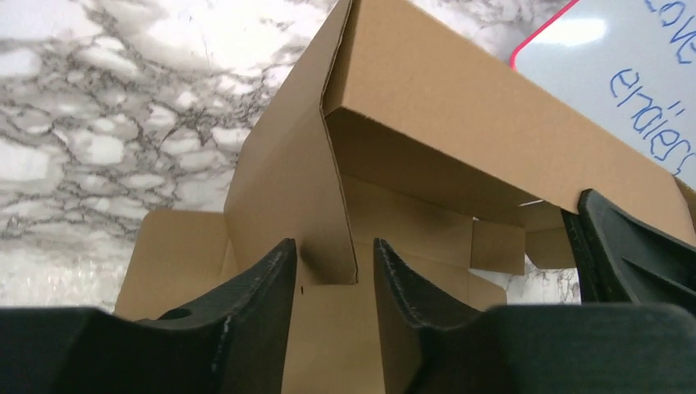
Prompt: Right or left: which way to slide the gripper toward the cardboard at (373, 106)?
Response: right

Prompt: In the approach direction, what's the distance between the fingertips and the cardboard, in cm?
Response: 2.5

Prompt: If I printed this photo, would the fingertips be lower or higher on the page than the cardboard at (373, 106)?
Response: lower

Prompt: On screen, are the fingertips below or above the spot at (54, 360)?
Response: above

